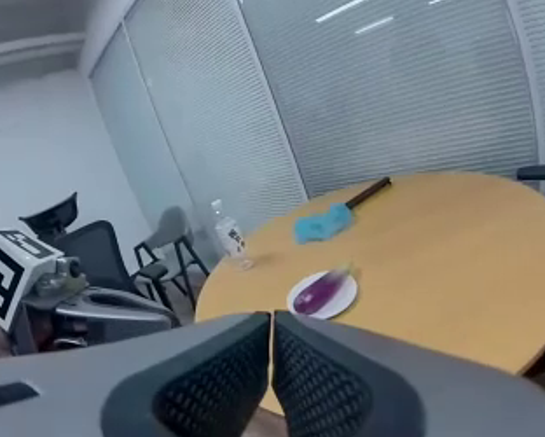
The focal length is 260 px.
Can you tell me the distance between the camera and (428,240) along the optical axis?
22.91 inches

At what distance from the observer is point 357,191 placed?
1.05 m

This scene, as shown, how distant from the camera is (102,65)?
2.07m

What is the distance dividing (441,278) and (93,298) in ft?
1.82

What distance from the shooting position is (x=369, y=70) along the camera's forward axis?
91.8 centimetres

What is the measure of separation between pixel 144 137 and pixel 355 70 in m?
1.87

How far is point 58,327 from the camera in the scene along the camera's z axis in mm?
193

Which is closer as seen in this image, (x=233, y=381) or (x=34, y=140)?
(x=233, y=381)

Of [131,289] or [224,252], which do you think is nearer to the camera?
[131,289]

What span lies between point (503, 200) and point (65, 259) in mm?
894

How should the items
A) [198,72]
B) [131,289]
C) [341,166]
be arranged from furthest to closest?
[198,72], [131,289], [341,166]

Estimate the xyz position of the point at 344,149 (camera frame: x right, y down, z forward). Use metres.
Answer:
(0.332, -0.312, 1.152)

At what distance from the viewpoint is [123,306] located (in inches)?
10.20

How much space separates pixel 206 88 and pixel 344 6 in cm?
92.5

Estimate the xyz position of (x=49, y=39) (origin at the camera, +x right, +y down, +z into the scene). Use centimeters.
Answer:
(-226.1, -170.9, 182.4)

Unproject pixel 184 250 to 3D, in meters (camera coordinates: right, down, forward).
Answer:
(-0.662, 0.250, 1.954)

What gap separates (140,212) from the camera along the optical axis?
2.81m

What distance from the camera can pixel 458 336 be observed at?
340mm

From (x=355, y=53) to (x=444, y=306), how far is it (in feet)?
3.17

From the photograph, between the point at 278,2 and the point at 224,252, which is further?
the point at 224,252

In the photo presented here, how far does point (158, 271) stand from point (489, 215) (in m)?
1.18

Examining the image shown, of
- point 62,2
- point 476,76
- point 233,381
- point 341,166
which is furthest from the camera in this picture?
point 62,2

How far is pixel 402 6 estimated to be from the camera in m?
0.72
